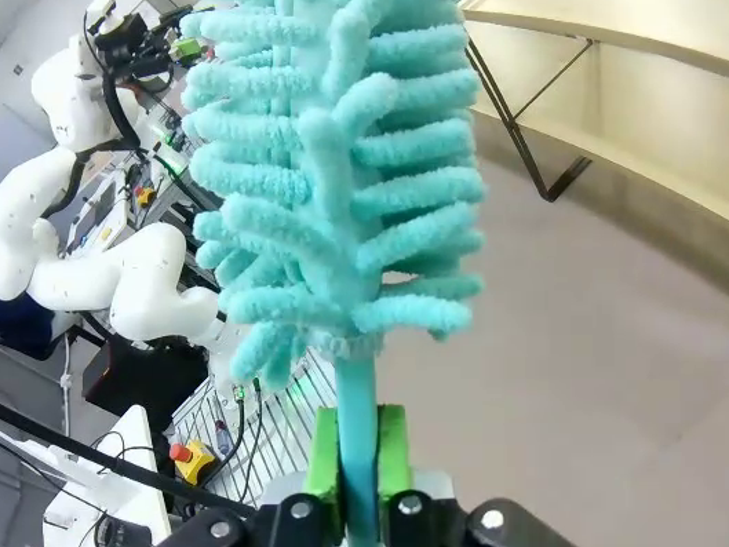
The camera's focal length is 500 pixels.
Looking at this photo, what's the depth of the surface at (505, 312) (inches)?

26.3

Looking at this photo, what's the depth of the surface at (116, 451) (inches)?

42.4

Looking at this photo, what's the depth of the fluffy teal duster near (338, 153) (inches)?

3.7

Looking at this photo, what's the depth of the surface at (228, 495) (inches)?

37.3

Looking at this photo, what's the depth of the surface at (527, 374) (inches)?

23.6

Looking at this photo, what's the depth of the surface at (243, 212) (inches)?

3.8

